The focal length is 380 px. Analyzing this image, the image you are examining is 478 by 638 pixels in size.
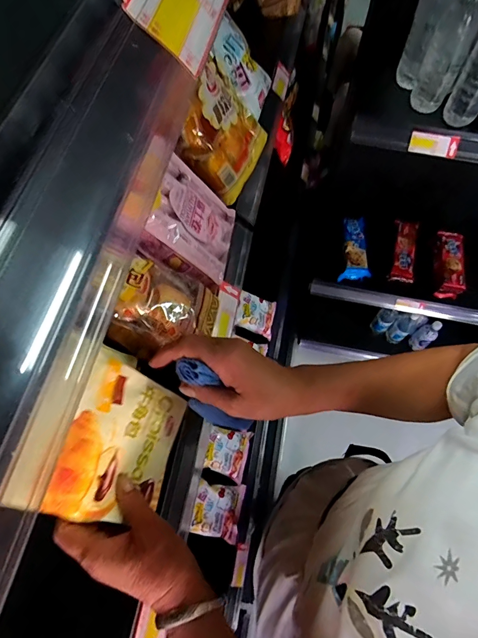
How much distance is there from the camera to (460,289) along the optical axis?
1.191 m

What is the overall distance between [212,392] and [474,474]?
0.752 feet

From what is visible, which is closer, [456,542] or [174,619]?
[456,542]

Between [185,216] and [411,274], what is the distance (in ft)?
3.122

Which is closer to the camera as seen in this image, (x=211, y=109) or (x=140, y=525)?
(x=140, y=525)

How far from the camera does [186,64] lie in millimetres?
176

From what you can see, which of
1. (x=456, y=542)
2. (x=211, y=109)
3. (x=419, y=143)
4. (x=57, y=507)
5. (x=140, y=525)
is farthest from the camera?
(x=419, y=143)

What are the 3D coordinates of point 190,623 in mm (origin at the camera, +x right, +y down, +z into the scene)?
(-40, 251, 306)

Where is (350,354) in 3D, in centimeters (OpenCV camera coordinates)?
(46.8, 15.4, 156.8)

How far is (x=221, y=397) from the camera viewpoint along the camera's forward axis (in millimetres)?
372

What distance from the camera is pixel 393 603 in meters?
0.231

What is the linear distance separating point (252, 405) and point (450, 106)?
0.784 m

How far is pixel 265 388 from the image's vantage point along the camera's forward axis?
369mm

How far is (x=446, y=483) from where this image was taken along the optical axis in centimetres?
23.6

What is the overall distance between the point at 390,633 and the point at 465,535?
81mm

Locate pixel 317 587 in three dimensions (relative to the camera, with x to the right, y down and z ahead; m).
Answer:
(0.073, 0.249, 0.341)

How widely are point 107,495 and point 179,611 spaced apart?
11.5cm

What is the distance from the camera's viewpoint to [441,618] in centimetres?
20.2

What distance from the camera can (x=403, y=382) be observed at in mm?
411

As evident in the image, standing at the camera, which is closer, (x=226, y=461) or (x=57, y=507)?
(x=57, y=507)

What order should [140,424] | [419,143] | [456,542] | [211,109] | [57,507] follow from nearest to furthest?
[456,542], [57,507], [140,424], [211,109], [419,143]

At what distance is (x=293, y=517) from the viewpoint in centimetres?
46.5

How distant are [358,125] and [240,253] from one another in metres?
0.405
